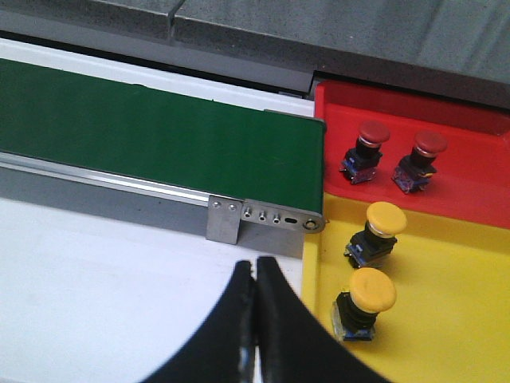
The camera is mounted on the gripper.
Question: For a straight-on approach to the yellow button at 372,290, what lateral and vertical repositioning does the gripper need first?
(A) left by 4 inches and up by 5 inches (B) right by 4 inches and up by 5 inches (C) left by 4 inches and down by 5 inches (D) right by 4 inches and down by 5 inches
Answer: (D) right by 4 inches and down by 5 inches

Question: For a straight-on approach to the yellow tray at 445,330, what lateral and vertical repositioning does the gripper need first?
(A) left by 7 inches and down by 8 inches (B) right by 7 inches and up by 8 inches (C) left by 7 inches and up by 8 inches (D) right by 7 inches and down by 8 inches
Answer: (D) right by 7 inches and down by 8 inches

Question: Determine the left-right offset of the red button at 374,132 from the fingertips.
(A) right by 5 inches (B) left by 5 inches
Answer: (A) right by 5 inches

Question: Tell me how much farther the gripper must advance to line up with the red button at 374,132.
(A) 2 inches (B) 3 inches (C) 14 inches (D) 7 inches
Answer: (C) 14 inches

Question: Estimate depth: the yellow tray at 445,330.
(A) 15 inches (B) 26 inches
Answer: (A) 15 inches

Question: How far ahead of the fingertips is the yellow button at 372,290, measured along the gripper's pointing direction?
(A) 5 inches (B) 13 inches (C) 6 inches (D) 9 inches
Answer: (C) 6 inches

